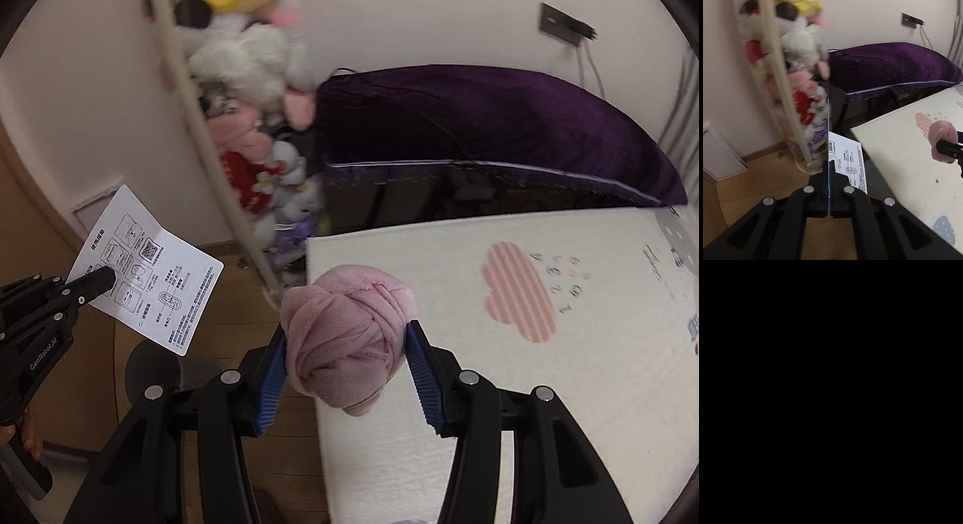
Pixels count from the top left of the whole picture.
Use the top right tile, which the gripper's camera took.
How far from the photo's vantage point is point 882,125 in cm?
39.7

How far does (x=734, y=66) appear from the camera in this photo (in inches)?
15.45

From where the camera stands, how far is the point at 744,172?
2.555ft

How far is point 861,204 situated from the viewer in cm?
6.4

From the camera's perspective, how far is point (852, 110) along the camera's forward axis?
0.937 metres

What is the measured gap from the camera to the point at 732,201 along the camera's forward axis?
2.029ft

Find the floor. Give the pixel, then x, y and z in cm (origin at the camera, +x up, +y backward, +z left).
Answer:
[749, 195], at (-46.2, -67.0, 58.4)

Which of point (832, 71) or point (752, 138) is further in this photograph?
point (752, 138)

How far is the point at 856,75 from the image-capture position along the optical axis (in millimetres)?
415

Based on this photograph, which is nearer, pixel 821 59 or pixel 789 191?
pixel 821 59

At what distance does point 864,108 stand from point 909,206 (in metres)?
0.835

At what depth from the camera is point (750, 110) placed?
590 mm

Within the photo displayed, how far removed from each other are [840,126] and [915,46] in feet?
2.591

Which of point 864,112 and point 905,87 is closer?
point 905,87

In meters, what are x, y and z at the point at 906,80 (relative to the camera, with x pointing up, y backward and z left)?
(0.219, -0.472, -0.327)

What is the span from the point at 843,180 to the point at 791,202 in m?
0.045

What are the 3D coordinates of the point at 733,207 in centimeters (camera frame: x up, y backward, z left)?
(-56.4, -58.9, 72.2)

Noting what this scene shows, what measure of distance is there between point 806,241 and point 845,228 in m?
0.241
